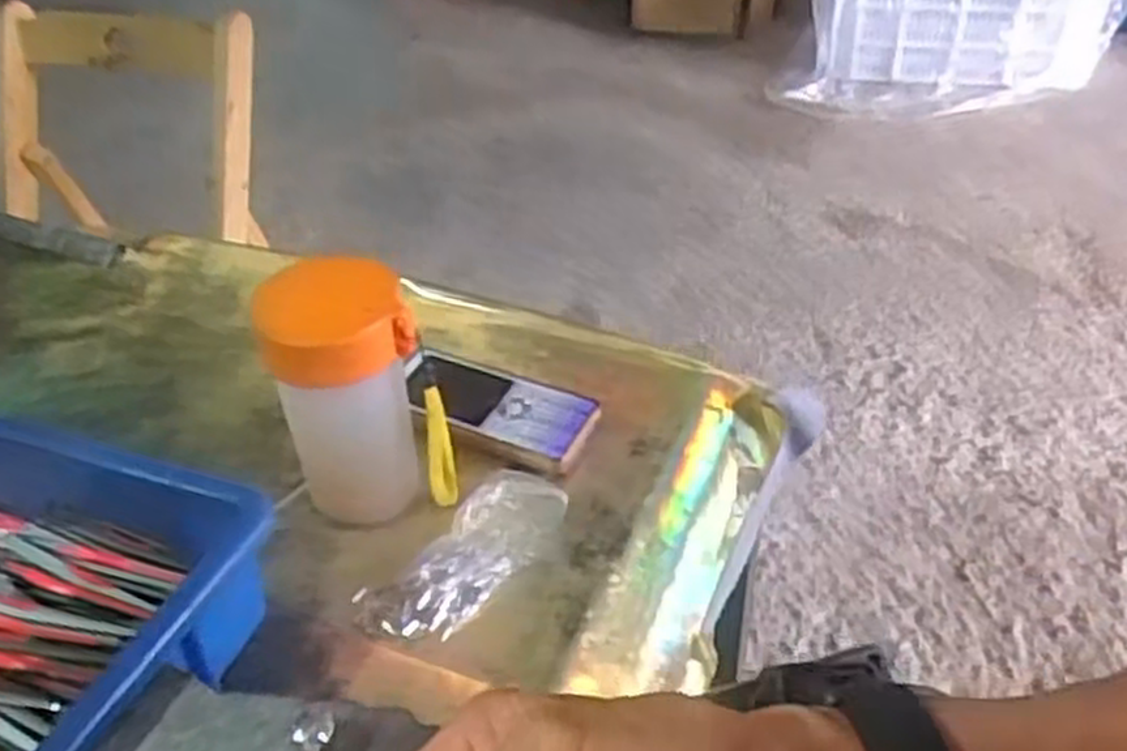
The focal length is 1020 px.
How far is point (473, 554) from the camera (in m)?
0.493
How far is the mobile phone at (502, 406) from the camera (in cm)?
59.0
